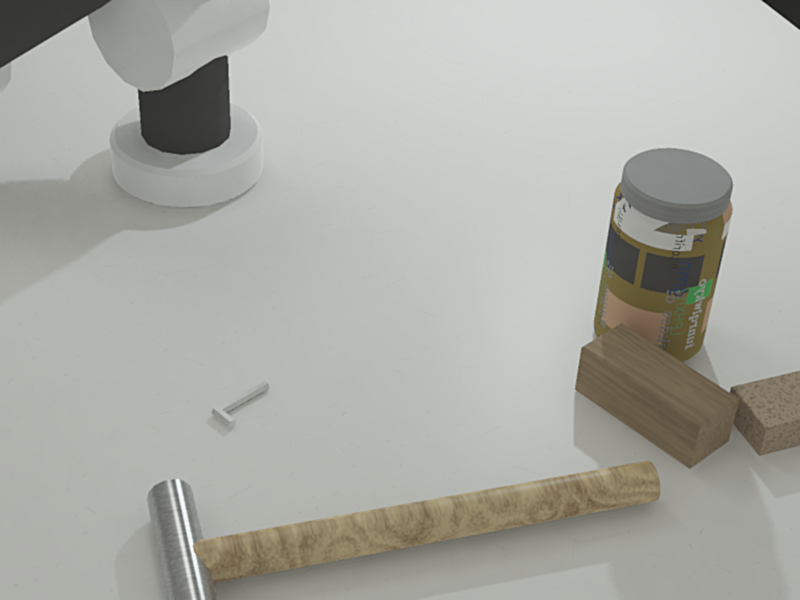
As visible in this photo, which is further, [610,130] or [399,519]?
[610,130]

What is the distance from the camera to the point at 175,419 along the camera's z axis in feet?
2.925

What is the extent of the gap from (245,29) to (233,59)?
0.233 m

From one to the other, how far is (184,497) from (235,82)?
527 millimetres

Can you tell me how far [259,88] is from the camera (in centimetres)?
122.9

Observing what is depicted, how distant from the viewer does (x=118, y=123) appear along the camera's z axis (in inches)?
43.53

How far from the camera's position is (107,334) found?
0.955 meters

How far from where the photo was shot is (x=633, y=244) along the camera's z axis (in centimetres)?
89.6

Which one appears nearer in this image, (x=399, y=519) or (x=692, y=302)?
(x=399, y=519)

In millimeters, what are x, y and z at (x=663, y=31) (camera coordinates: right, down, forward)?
(252, -257, 1347)

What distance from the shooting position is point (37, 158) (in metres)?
1.125

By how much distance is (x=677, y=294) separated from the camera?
907 millimetres

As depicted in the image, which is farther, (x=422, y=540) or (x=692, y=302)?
(x=692, y=302)

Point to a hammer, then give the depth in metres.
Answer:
(373, 528), 0.793 metres

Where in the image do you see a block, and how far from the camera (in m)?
(656, 395), 0.871 m

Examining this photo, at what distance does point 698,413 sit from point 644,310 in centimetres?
8.9

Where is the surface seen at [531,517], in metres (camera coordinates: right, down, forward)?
(0.076, 0.126, 0.817)

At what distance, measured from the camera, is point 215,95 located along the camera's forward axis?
3.464 feet

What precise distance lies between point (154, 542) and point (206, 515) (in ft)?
0.116
